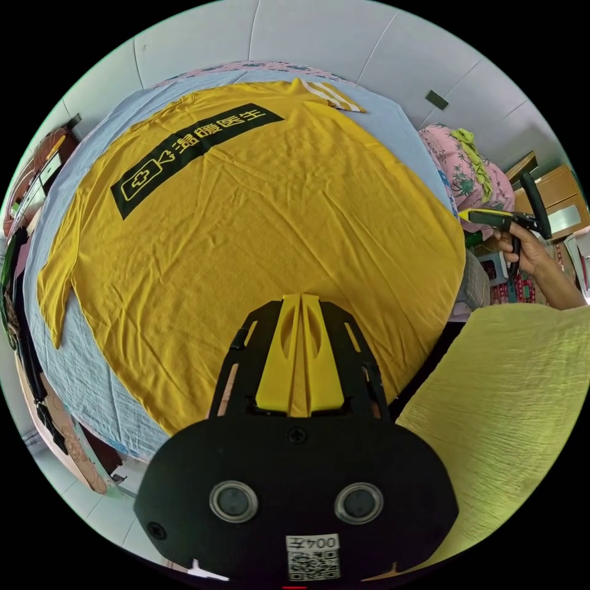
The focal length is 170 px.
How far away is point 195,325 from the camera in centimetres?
20.7

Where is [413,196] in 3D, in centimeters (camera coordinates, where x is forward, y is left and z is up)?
(29.9, -26.4, 23.1)

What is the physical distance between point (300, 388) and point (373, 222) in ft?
0.953

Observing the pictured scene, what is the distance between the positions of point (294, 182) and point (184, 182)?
19.4cm

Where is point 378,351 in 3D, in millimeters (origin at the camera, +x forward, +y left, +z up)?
(246, -127, -80)

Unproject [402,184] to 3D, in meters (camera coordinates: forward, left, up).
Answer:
(0.297, -0.239, 0.258)

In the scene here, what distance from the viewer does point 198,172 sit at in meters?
0.227

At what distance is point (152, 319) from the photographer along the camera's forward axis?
195 mm

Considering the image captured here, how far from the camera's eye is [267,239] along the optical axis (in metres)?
0.235

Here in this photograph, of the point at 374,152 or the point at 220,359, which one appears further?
the point at 374,152

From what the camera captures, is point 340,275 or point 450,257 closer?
point 340,275

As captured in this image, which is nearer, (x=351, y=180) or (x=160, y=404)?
(x=160, y=404)

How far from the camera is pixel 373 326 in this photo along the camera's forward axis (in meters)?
0.249

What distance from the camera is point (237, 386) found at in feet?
0.212

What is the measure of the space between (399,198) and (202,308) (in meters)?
0.412

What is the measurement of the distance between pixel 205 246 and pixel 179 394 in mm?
213

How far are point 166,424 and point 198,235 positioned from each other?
29.0cm

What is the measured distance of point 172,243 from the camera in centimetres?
21.0

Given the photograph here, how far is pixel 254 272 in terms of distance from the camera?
227 mm

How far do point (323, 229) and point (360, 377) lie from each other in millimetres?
230

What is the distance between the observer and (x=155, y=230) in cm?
20.6
